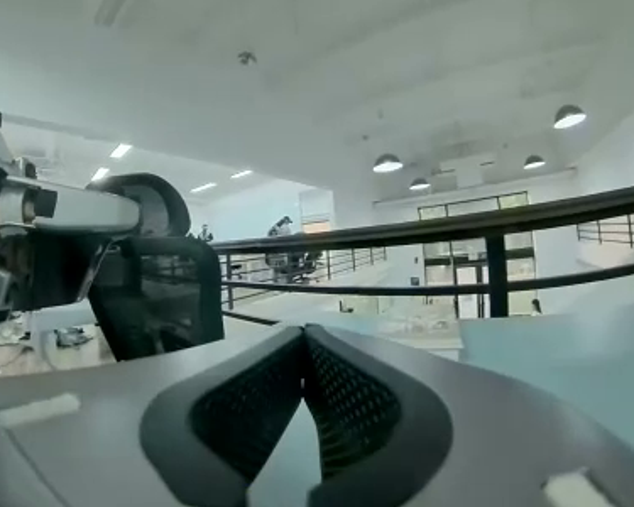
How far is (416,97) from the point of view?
3949mm

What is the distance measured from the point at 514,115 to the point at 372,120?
3.245 m

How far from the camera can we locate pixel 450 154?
226.73 inches

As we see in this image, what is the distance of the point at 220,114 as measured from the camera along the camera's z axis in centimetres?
312.3

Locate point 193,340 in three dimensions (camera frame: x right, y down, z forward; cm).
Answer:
(-29.4, 21.9, 58.7)

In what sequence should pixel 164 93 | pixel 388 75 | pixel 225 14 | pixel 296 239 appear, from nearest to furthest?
pixel 296 239, pixel 225 14, pixel 164 93, pixel 388 75

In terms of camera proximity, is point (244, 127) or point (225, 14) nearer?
point (225, 14)

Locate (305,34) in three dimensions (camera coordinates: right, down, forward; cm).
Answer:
(-13.6, -276.4, 251.8)

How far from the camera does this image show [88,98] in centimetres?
178.4

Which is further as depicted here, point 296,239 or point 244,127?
point 244,127

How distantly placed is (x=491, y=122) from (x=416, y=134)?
68.91 inches

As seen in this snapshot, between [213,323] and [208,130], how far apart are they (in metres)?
3.354

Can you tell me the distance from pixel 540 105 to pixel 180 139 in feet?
22.195

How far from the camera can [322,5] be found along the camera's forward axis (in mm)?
2072

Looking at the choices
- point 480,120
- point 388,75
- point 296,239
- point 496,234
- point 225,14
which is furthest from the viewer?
point 480,120

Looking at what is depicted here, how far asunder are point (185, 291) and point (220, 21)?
10.730ft

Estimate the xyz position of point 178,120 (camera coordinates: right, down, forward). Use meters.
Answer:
(-1.778, -1.628, 2.698)

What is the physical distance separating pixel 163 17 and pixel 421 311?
3.534m

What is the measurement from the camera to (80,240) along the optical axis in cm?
15.4

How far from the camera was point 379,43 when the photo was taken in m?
2.718

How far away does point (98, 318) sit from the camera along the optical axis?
0.612 meters

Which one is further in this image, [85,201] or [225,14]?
[225,14]

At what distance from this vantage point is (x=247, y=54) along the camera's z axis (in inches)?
80.10
